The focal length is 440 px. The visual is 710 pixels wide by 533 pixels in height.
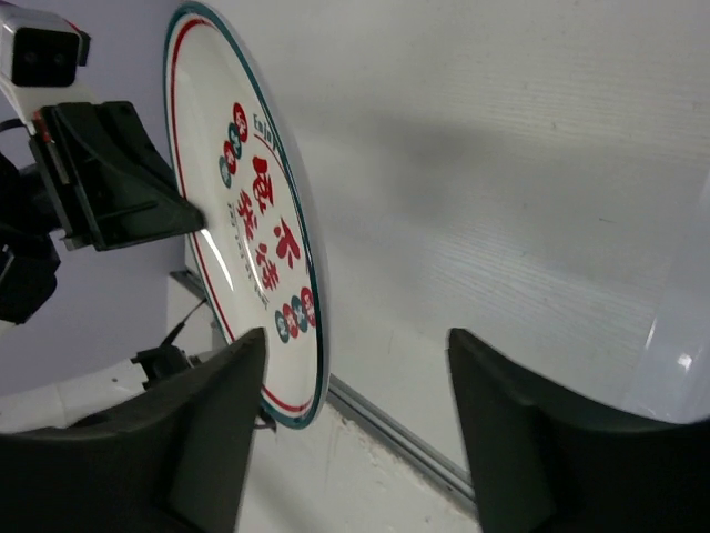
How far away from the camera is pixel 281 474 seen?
681 mm

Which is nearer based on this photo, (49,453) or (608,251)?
(49,453)

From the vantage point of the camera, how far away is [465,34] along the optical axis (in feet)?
1.214

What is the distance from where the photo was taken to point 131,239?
30.6 cm

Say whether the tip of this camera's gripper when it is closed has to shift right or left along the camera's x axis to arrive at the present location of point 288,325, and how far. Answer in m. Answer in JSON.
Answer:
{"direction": "left", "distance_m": 0.033}

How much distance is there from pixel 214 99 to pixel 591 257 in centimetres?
27.8

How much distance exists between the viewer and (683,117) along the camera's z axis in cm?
27.3

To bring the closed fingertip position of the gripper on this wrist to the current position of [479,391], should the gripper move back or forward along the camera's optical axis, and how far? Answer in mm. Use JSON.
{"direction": "back", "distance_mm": 39}

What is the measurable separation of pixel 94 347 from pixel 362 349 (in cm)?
60.9

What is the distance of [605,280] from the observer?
1.046 ft

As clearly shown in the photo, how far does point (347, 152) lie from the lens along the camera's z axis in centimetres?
48.9

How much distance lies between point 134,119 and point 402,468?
429 millimetres

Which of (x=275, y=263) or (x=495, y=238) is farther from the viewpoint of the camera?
(x=495, y=238)

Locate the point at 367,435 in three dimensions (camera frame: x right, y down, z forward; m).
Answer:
(0.009, 0.199, 0.521)

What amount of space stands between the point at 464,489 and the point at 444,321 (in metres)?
0.173

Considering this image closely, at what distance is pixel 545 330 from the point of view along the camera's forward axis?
0.356m

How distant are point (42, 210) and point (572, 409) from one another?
38.6 cm

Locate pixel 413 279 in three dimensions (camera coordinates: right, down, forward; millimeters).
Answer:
(54, 10, 447)

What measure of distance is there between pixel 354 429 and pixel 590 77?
0.439 metres

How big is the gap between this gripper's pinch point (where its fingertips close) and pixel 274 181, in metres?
0.082

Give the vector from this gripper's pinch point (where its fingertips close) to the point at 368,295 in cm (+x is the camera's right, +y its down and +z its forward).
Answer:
(1.1, 0.7, 34.7)

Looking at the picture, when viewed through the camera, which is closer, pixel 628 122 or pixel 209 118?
pixel 209 118

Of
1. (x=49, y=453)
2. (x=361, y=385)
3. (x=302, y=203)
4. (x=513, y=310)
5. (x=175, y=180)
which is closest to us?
(x=49, y=453)

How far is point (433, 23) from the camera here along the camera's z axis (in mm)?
390

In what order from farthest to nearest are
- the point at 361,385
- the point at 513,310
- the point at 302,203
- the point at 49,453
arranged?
1. the point at 361,385
2. the point at 513,310
3. the point at 302,203
4. the point at 49,453

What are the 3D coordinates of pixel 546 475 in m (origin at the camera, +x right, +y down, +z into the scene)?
(0.031, 0.034, 0.071)

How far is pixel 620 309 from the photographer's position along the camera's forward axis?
0.314m
